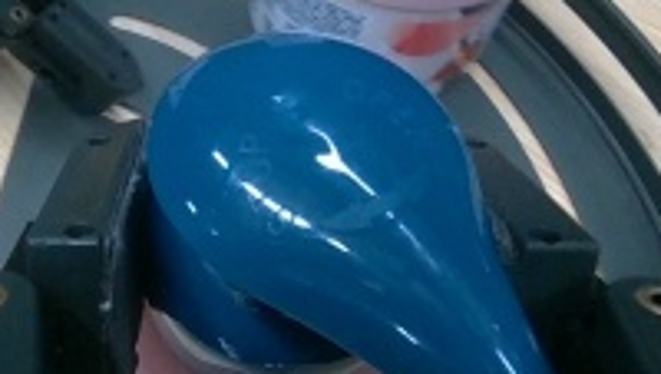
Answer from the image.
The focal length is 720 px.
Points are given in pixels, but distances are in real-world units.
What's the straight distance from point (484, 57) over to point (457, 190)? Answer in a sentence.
Measured in 3D, the distance from point (484, 57) to point (457, 190) is 220 mm.

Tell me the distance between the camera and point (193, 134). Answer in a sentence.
The estimated depth of point (193, 134) from the camera is 83 mm.

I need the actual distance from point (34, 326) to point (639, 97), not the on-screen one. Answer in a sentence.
The direct distance between point (34, 326) and point (639, 97) works out to 262 mm.

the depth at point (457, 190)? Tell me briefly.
From the lens, point (457, 190) is about 81 mm away.

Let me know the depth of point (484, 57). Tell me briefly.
Point (484, 57) has a depth from the camera of 290 mm.

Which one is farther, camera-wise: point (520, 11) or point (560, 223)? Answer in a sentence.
Ranking point (520, 11) and point (560, 223) by depth, the farther comes out as point (520, 11).

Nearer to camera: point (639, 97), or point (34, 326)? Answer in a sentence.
Weighing point (639, 97) against point (34, 326) for camera distance, the nearer is point (34, 326).

